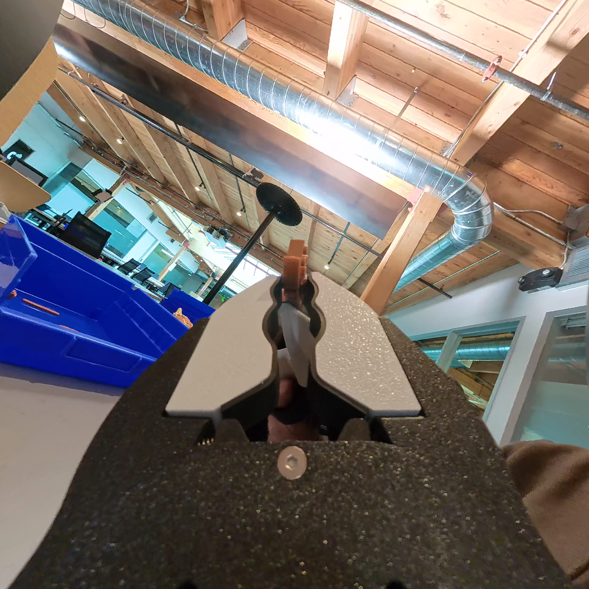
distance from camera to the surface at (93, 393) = 277 millimeters
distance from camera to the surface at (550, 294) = 2068 millimeters
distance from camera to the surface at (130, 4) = 2122 millimeters
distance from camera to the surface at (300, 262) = 124 millimeters
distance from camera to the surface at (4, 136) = 386 millimeters
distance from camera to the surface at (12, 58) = 368 millimeters
